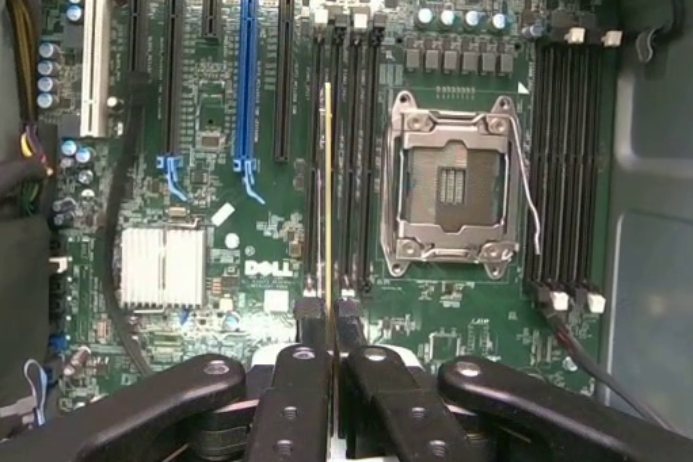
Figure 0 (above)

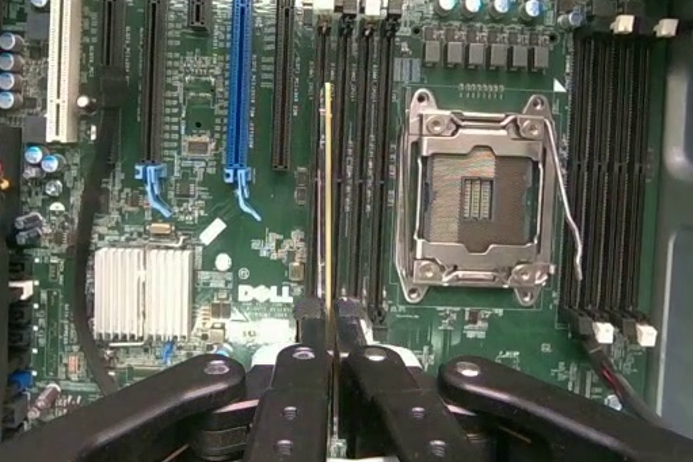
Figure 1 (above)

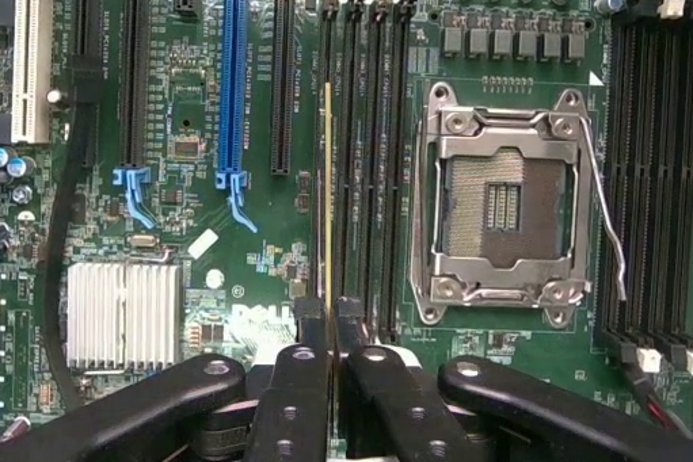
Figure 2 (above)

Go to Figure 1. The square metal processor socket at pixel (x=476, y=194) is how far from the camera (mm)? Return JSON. {"estimate_mm": 256}
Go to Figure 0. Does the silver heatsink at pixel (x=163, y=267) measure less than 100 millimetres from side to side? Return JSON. {"estimate": true}
